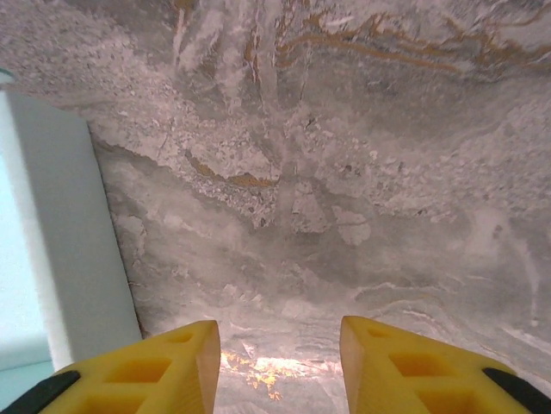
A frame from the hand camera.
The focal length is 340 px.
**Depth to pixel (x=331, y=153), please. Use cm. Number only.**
12.7

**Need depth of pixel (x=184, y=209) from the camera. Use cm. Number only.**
13.9

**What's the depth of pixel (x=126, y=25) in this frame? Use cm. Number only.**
13.9

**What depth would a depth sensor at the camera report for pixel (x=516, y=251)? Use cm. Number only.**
11.7

